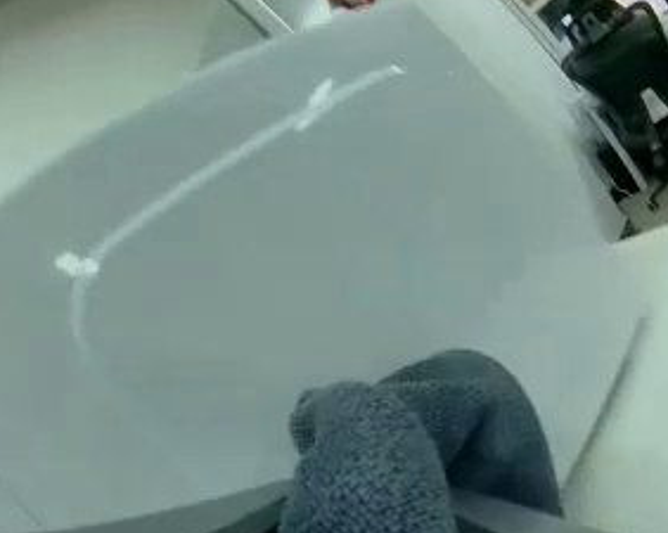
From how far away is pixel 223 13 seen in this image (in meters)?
0.642

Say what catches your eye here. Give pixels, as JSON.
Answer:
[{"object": "cloth", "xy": [382, 491]}]

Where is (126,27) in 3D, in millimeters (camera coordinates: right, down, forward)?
(-839, -970, 1231)

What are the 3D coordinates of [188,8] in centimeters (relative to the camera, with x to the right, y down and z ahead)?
(-62.7, -109.8, 132.9)

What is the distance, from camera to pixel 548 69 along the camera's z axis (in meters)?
1.962

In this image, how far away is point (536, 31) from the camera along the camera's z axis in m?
2.070

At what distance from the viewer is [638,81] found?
1252 mm

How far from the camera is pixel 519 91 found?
1.681 metres

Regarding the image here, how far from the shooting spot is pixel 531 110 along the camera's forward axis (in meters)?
1.671

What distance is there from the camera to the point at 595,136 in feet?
6.324

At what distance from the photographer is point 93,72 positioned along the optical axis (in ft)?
3.750
